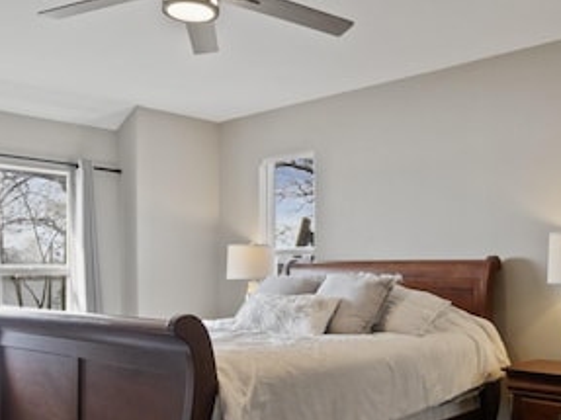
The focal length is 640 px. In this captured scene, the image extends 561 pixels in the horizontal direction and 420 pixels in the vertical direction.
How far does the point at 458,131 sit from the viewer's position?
4.24 metres

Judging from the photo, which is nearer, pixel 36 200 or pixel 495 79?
pixel 495 79

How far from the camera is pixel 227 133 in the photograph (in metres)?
5.92

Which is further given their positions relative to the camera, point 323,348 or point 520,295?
point 520,295

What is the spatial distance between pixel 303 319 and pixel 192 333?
1.60 m

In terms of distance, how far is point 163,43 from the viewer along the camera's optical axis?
402 cm

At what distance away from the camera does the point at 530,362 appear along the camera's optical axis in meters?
3.49

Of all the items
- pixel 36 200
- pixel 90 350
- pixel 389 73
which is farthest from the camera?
pixel 36 200

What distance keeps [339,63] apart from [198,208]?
2.07 metres

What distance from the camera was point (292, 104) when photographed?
5.31 metres

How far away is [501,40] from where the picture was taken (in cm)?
380

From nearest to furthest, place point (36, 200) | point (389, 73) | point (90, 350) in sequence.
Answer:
point (90, 350), point (389, 73), point (36, 200)

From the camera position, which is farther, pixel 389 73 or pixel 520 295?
pixel 389 73

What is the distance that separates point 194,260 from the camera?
224 inches

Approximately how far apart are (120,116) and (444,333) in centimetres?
335

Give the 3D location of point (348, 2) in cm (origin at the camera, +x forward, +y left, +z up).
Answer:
(335, -35, 103)

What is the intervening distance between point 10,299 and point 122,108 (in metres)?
1.76

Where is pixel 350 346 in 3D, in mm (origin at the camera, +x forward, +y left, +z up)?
(2890, -328, -635)

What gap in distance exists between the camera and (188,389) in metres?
2.07

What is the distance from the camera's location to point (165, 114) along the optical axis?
5.64 meters

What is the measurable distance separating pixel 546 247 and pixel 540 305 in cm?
36

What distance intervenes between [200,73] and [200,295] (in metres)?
2.06

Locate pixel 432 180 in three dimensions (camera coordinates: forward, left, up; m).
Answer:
(4.34, -1.04, 0.19)
